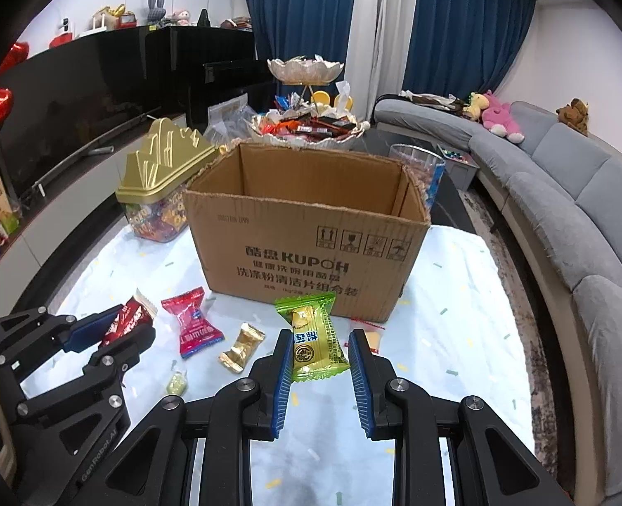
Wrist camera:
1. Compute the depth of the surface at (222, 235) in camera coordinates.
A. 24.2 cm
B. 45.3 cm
A
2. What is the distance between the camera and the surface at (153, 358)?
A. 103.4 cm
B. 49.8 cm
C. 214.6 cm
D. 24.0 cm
D
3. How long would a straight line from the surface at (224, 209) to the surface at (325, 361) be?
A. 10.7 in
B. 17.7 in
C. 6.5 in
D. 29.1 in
C
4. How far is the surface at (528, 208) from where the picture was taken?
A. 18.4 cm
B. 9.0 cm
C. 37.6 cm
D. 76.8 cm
D
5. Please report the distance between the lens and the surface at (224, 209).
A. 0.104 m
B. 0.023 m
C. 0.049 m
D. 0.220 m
D
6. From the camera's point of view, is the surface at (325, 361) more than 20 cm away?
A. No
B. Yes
A
